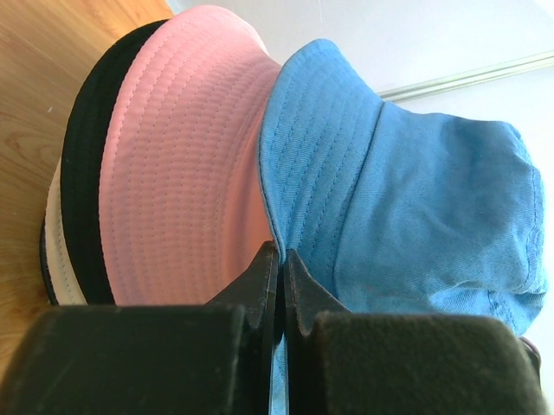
**depth from camera for the surface at <372, 51>**
About 0.762 m.

**Estimate how far from the lens the surface at <109, 384> is.**
About 0.030 m.

**Of the surface at <74, 84> and the surface at <316, 36>, which has the smaller depth?**
The surface at <74, 84>.

**Which one is closer to the lens, the surface at <359, 134> or the surface at <482, 343>, in this image?**
The surface at <482, 343>.

**The surface at <512, 31> — depth?**
About 0.781 m.

